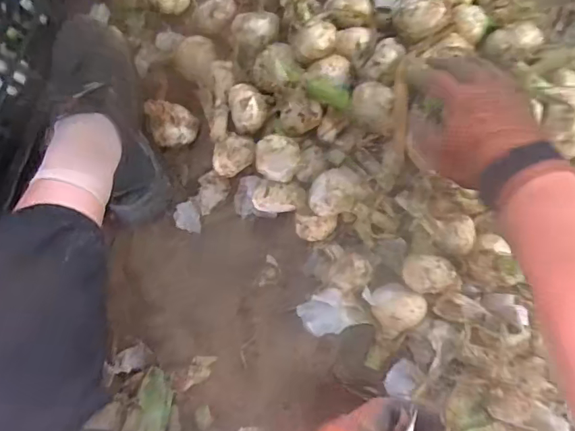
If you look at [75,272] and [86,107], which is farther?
[86,107]

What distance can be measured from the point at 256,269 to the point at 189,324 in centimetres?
10.3

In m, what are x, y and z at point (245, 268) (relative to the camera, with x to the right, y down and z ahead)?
(-0.049, 0.061, 0.569)

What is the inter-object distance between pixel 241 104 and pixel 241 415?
0.350m

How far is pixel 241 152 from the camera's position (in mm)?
521

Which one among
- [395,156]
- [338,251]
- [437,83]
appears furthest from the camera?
[338,251]

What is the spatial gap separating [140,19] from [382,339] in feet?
1.568

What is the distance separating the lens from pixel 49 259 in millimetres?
391

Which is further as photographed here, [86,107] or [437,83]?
[86,107]

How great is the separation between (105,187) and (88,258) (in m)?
0.108

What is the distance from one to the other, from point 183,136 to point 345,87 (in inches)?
7.65

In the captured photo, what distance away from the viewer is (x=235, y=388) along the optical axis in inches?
22.12

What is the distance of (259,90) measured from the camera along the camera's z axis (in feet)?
1.731

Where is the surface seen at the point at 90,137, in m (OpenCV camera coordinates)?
(-0.206, -0.083, 0.500)

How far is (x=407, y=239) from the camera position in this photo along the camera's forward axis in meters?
0.521

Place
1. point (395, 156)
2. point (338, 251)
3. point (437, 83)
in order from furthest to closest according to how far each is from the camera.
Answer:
1. point (338, 251)
2. point (395, 156)
3. point (437, 83)

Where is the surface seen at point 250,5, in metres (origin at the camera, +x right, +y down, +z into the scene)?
(-0.046, -0.262, 0.577)

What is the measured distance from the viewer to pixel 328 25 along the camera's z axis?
493 millimetres

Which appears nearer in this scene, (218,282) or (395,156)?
(395,156)

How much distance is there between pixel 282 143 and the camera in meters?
0.485

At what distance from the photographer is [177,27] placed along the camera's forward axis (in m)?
0.580

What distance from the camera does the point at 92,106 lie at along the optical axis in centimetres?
50.1

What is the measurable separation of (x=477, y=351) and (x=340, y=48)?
0.350 m
